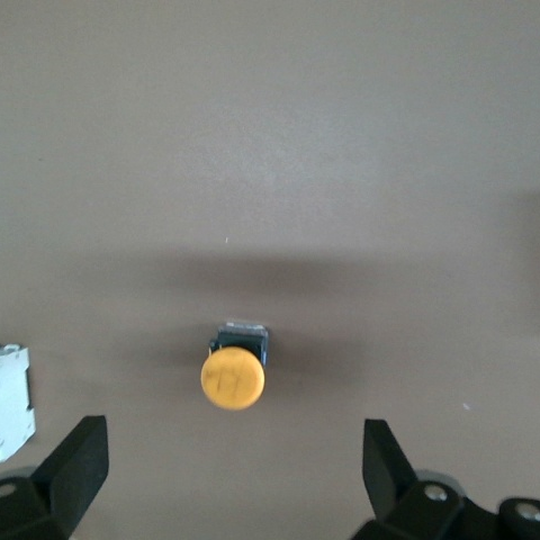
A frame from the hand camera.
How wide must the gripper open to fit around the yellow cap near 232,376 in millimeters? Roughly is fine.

roughly 38 millimeters

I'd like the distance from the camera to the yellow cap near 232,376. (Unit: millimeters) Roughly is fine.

roughly 264 millimeters

